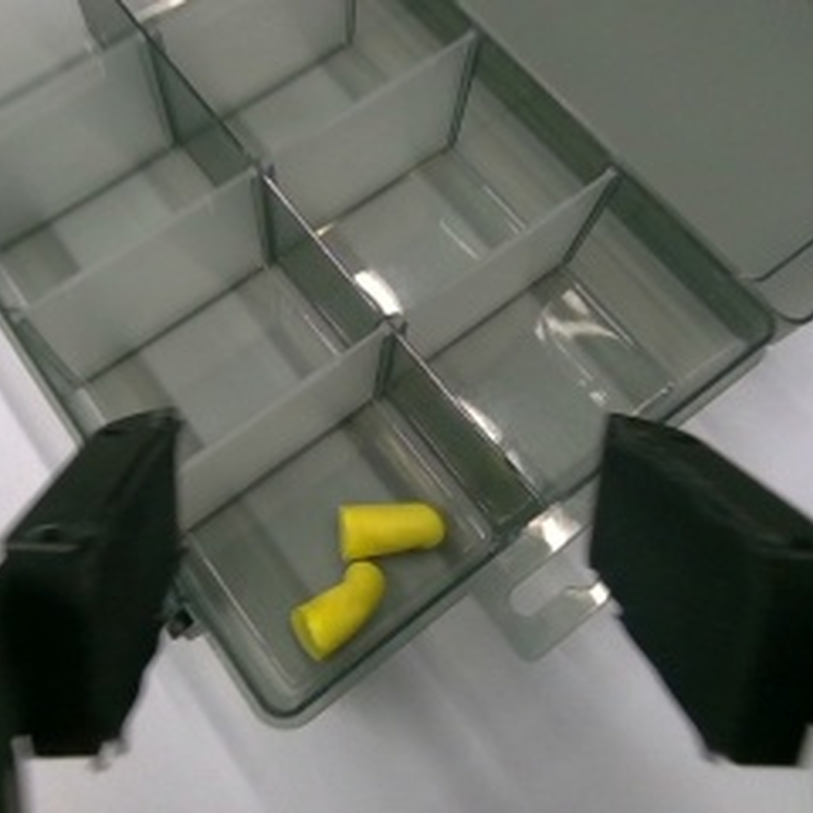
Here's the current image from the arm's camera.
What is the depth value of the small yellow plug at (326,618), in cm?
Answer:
Approximately 16.0 centimeters.
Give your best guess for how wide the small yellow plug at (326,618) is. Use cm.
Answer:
Approximately 1.2 centimeters.
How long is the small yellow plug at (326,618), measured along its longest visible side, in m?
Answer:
Approximately 0.023 meters.
